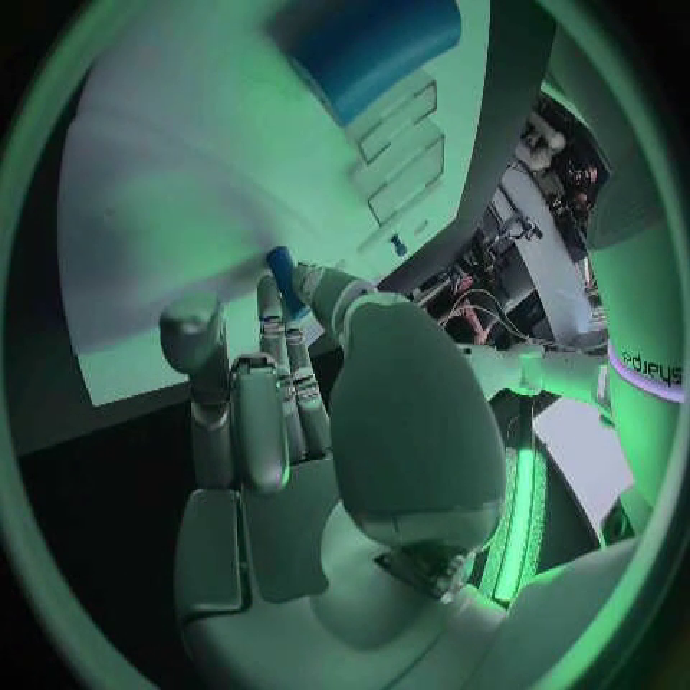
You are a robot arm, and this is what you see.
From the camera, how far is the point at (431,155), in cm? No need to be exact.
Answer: about 10 cm
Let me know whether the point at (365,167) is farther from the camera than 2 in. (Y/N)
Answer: Y
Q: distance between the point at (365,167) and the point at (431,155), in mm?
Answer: about 53 mm
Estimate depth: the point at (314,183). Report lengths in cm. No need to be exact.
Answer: about 10 cm
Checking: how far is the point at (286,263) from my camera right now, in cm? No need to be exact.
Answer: about 12 cm
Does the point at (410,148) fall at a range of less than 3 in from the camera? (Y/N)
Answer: N
